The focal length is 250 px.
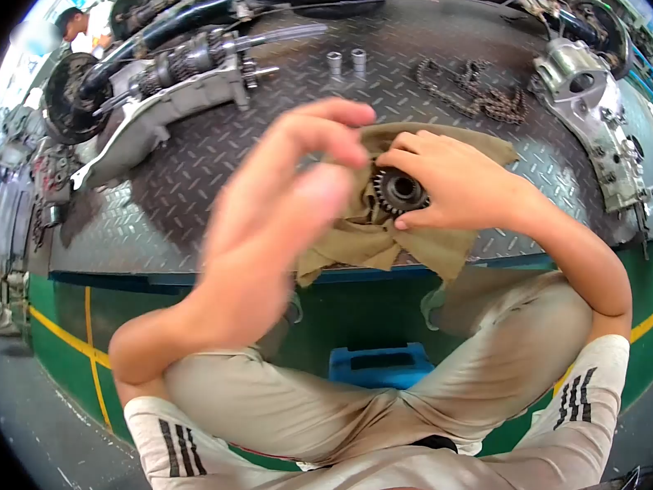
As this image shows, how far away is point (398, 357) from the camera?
73.6 cm

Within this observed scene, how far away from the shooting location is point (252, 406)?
0.295m

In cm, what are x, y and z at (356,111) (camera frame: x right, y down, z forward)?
(1.6, -7.7, 13.2)

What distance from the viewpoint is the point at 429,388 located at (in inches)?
16.43

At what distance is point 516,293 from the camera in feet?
0.982

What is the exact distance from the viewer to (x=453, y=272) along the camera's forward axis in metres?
0.264

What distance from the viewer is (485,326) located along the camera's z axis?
33.3 centimetres

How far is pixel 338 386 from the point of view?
0.442m

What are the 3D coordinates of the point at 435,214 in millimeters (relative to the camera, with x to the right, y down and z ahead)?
(105, -30, 229)

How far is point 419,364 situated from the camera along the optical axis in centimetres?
67.3

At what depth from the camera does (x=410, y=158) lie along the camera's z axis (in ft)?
0.774
